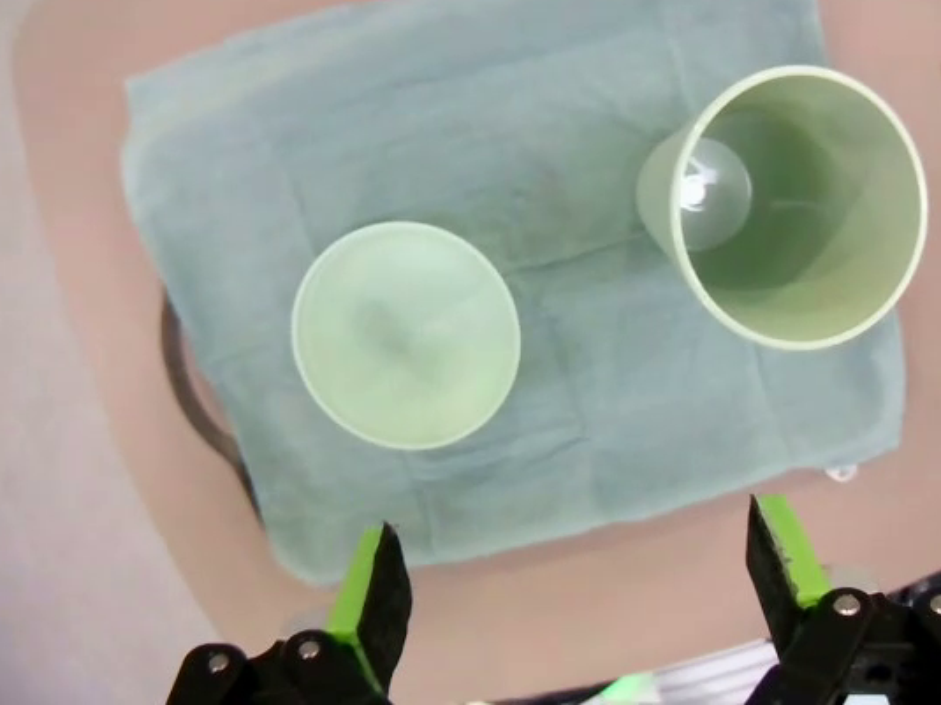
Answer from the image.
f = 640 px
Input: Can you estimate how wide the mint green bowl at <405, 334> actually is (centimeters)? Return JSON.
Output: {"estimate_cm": 11.8}
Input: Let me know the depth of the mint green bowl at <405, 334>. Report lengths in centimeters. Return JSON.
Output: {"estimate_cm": 33.0}
